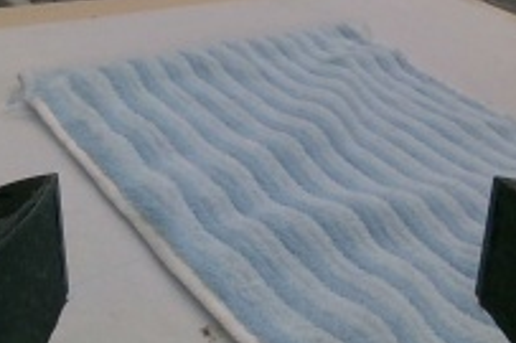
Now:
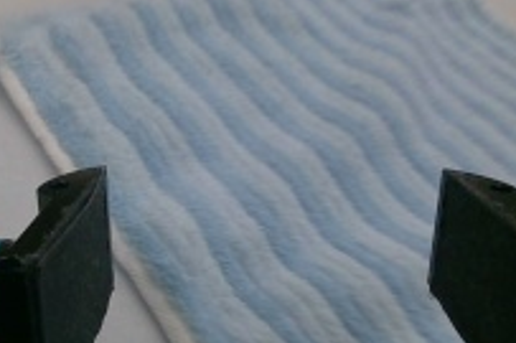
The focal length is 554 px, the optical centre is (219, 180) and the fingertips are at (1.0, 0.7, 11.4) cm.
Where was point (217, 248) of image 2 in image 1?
[191, 201]
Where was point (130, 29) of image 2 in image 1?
[129, 76]
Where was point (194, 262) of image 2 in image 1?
[174, 208]
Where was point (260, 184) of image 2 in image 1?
[225, 166]
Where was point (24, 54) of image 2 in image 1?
[51, 91]
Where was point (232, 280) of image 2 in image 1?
[202, 221]
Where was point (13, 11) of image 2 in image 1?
[43, 66]
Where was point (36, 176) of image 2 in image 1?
[60, 163]
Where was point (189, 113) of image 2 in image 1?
[172, 126]
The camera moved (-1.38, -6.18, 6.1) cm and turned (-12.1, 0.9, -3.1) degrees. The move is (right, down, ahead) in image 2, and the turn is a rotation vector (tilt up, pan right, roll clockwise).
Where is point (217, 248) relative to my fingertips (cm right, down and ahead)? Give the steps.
In image 1: (191, 201)
Lens distortion: small
With the camera's turn undone = (191, 201) rotated by (12.1, -0.9, 3.1) degrees = (184, 81)
Disparity in y = 81 − 248 = -167 px
Pixels from centre = 81 − 180 = -99 px
Depth = (focal length × move down − pixels from centre × move ahead) ÷ disparity = (554 × (-6.18) − (-99) × 6.1) ÷ (-167) = (-3423.72 − (-603.9)) ÷ (-167) = -2819.82 ÷ (-167) = 16.9 cm
Right of the camera = (x − centre x) × depth ÷ focal length = (217 − 219) × 16.9 ÷ 554 = -0.1 cm
Down from the camera = (y − centre y) × depth ÷ focal length = (248 − 180) × 16.9 ÷ 554 = 2.1 cm
From the fingertips = (right, down, depth) − fingertips = (-0.1, 2.1, 16.9) − (1.0, 0.7, 11.4) = (-1.1, 1.4, 5.5) cm
Would the fingertips close on that exact spot? no
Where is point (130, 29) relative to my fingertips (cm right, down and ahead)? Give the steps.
In image 1: (129, 76)
Lens distortion: small
With the camera's turn undone = (129, 76) rotated by (12.1, -0.9, 3.1) degrees = (123, -58)
Disparity in y = -58 − 29 = -87 px
Pixels from centre = -58 − 180 = -238 px
Depth = (focal length × move down − pixels from centre × move ahead) ÷ disparity = (554 × (-6.18) − (-238) × 6.1) ÷ (-87) = (-3423.72 − (-1451.8)) ÷ (-87) = -1971.92 ÷ (-87) = 22.7 cm
Right of the camera = (x − centre x) × depth ÷ focal length = (130 − 219) × 22.7 ÷ 554 = -3.6 cm
Down from the camera = (y − centre y) × depth ÷ focal length = (29 − 180) × 22.7 ÷ 554 = -6.2 cm
From the fingertips = (right, down, depth) − fingertips = (-3.6, -6.2, 22.7) − (1.0, 0.7, 11.4) = (-4.6, -6.9, 11.3) cm
Would the fingertips close on that exact spot? no
